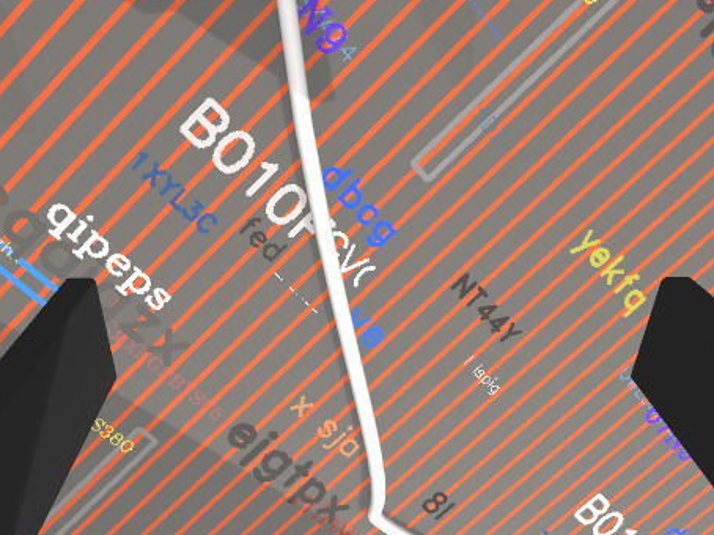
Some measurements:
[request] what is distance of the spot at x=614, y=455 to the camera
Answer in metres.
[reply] I'd estimate 0.206 metres.
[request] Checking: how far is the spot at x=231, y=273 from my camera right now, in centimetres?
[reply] That's 16.4 centimetres.
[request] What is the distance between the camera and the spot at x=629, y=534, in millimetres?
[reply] It's roughly 217 millimetres from the lens.
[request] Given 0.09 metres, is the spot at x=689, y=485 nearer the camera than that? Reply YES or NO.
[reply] NO
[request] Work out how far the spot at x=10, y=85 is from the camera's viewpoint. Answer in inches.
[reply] The depth is 5.6 inches.
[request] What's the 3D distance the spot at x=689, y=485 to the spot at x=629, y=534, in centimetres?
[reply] Roughly 2.8 centimetres in a straight line.
